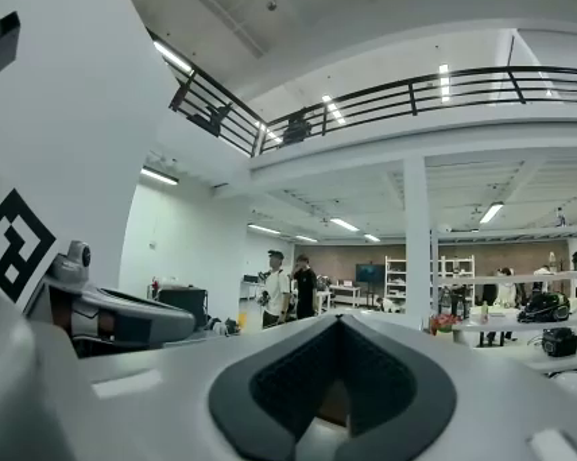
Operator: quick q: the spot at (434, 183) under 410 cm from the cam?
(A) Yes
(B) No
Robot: (A) Yes
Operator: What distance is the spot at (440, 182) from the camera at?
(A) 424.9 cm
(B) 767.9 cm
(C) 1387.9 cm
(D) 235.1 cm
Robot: (D) 235.1 cm
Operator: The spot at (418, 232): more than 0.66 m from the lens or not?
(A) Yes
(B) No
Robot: (A) Yes
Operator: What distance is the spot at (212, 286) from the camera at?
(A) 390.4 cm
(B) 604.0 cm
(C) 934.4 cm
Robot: (A) 390.4 cm
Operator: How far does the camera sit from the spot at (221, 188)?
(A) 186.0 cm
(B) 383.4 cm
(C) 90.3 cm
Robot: (B) 383.4 cm
